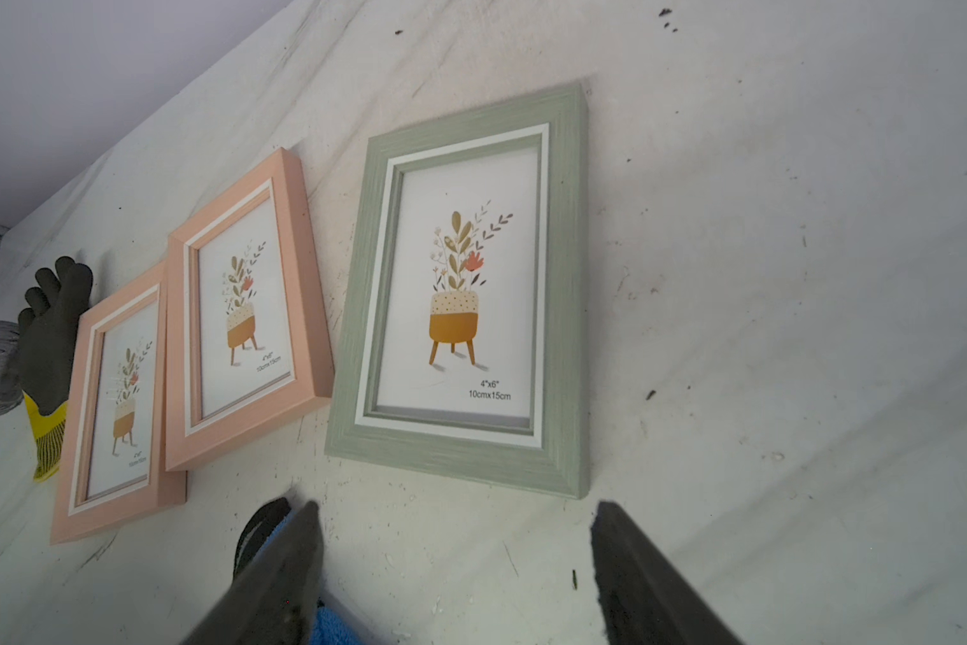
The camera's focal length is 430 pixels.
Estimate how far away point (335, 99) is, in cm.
36.4
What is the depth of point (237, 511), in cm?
29.9
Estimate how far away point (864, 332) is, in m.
0.168
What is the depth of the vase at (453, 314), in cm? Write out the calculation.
True size ≈ 3.4 cm
Endpoints: (453, 291), (453, 352)
Size in pixels = 352 - 291 = 61 px
Depth = focal length × true size / size in pixels = 430 × 3.4 / 61 = 24.0 cm
